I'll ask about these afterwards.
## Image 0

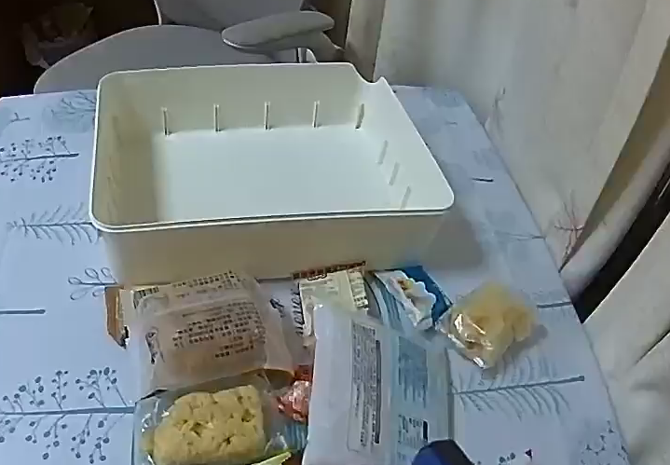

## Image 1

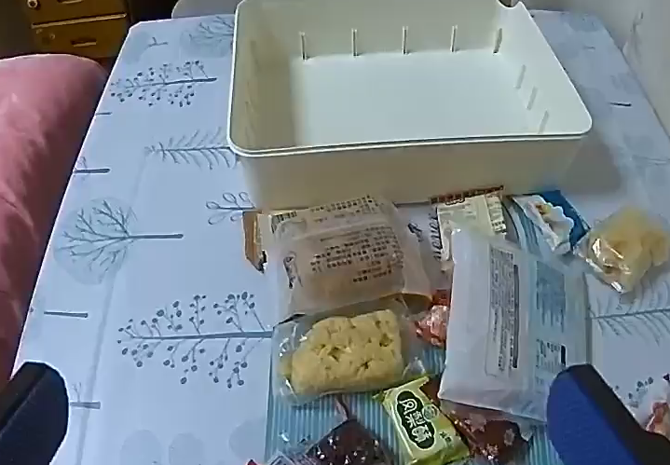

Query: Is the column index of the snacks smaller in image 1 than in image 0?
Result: No.
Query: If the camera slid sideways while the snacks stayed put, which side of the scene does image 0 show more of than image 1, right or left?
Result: Right.
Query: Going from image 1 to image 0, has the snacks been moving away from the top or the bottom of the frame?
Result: The top.
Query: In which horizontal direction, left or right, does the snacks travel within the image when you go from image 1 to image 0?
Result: Left.
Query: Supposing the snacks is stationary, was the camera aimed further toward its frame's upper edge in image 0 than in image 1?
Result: Yes.
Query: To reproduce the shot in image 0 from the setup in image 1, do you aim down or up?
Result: Up.
